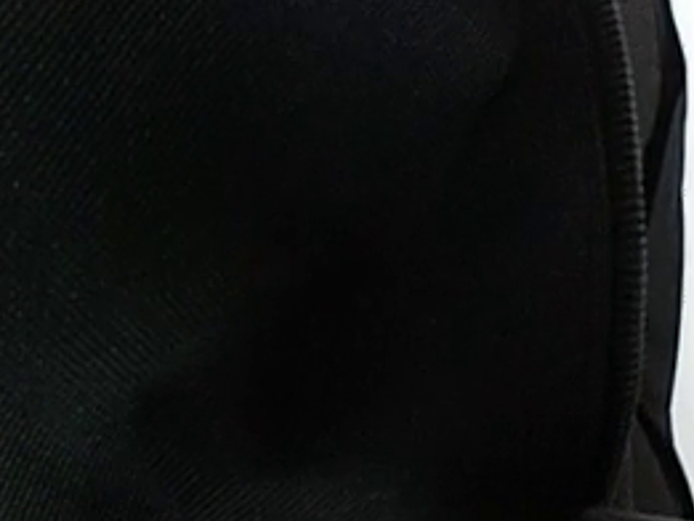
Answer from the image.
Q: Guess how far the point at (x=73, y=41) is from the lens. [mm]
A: Somewhere near 91 mm.
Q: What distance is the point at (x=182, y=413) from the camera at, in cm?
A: I'd say 10.8 cm.
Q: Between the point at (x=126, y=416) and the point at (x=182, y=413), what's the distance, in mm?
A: Around 8 mm.
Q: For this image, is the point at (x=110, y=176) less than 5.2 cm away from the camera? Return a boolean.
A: false
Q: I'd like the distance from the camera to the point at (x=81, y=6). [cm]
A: Approximately 9.1 cm.
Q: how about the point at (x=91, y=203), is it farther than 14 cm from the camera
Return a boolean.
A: false
